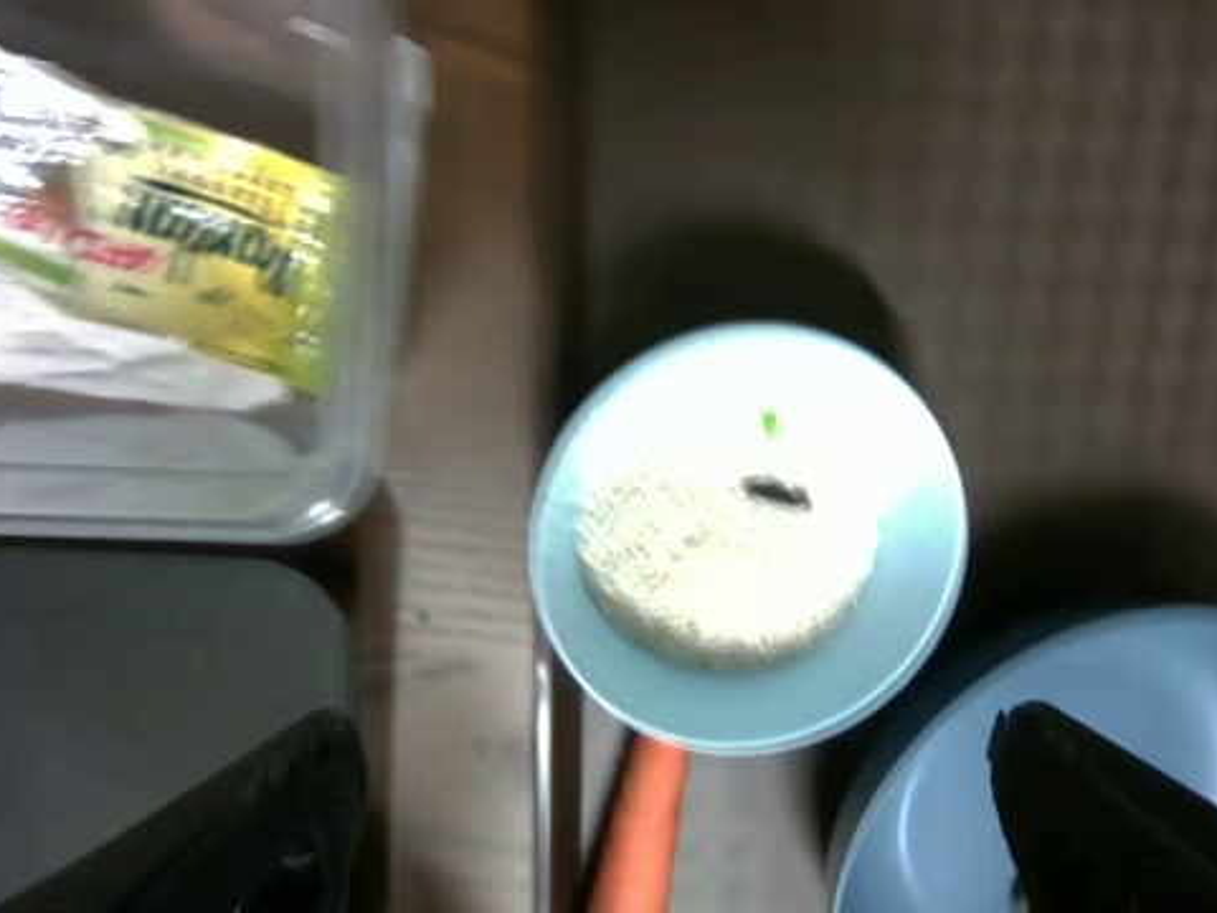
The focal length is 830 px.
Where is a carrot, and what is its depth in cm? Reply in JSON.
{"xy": [642, 838], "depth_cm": 27.1}
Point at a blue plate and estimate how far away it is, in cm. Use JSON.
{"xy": [734, 371], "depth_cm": 23.1}
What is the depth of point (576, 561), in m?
0.251
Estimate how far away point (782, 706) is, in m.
0.249
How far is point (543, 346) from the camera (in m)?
0.251
